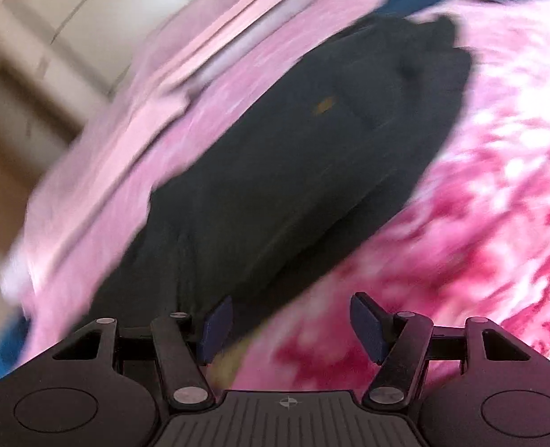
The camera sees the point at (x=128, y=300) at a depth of 29.6 cm.
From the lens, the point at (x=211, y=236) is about 27.7 cm away.
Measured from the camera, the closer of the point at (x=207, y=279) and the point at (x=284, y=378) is the point at (x=284, y=378).
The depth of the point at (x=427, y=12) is 33.5 cm.
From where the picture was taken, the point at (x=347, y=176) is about 19.8 cm away.
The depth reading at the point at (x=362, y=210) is 19.0 cm.
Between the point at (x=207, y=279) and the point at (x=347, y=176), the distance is 13.2 cm.
